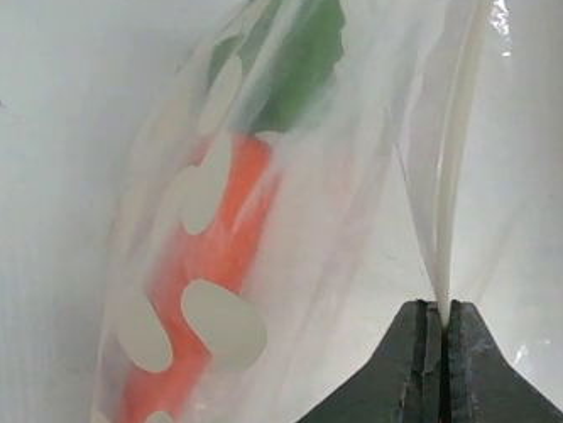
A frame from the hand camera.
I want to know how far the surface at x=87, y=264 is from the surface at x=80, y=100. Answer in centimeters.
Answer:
7.8
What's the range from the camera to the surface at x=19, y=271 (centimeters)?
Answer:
36.6
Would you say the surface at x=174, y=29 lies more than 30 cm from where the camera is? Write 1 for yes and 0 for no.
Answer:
1
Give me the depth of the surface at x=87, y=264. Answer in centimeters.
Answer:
36.9
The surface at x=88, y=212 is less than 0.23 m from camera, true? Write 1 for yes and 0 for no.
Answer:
0
